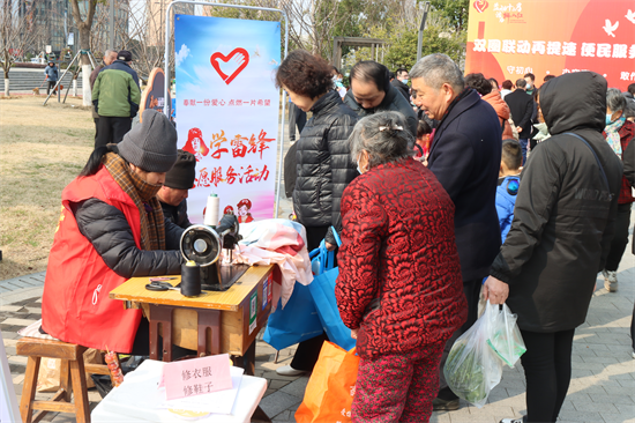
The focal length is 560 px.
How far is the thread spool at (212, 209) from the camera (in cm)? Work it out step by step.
Endpoints: (214, 193), (210, 225)
Real size ≈ 14.5 cm
Size in the image = sqrt((214 - 210)^2 + (225 - 193)^2) = 32 px
Distance from the camera = focal length * real size / size in the image = 560 * 14.5 / 32 = 253.8 cm
